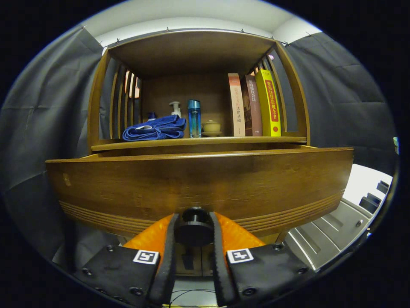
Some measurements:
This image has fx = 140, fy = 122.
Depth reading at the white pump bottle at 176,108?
0.618 m.
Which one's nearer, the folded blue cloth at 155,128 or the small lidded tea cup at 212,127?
The folded blue cloth.
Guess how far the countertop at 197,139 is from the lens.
0.298 m.
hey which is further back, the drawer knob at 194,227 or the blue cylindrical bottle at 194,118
The blue cylindrical bottle.
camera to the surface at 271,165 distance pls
0.157 m.
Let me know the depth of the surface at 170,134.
0.423 m.
